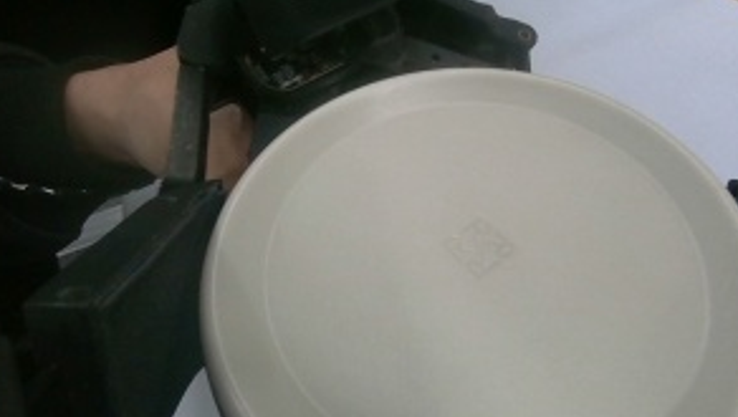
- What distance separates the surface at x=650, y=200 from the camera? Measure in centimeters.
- 7.9 centimeters.
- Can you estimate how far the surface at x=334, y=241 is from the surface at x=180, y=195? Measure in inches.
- 1.0 inches.
